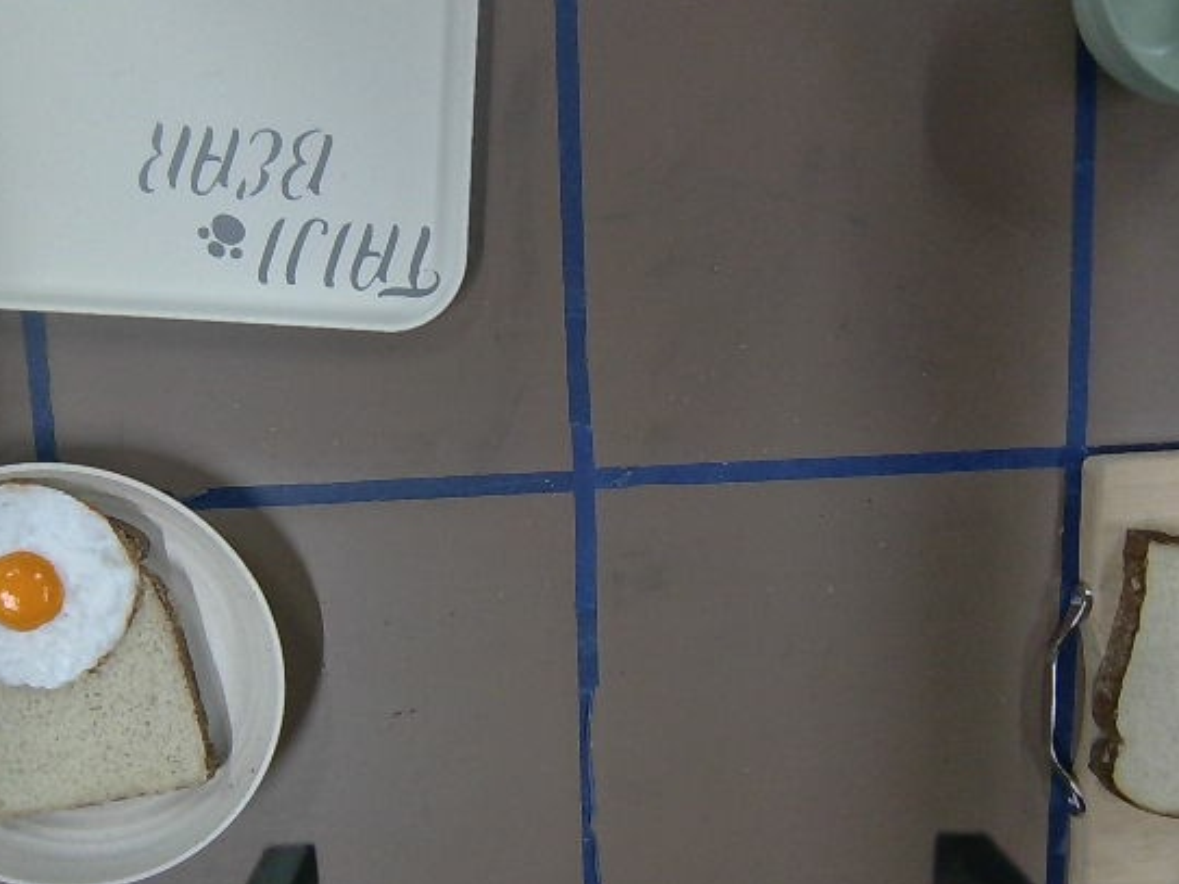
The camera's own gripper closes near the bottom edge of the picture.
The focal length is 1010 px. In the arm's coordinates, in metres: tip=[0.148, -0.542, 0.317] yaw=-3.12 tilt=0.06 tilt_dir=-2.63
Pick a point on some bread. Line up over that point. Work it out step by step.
Bread: pixel (1164, 683)
Going straight down, the gripper lands at: (539, 562)
Error right in the picture ≈ 0.293 m
Error up in the picture ≈ -0.063 m
Picture right, in the arm's axes = (cos(yaw), sin(yaw)) = (cos(-3.12), sin(-3.12)) = (-1.000, -0.022)
Picture up, in the arm's axes = (-sin(yaw), cos(yaw)) = (0.022, -1.000)
Move = error right × picture right + error up × picture up = 0.293 × (-1.000, -0.022) + (-0.063) × (0.022, -1.000) = (-0.294, 0.057) m
Target = tip + move = (0.148, -0.542) + (-0.294, 0.057) = (-0.146, -0.485) m
Distance to move = √((-0.294)² + 0.057²) = 0.299 m
Lined up to begin with (within 0.02 m)? 0.299 ≥ 0.02, so no
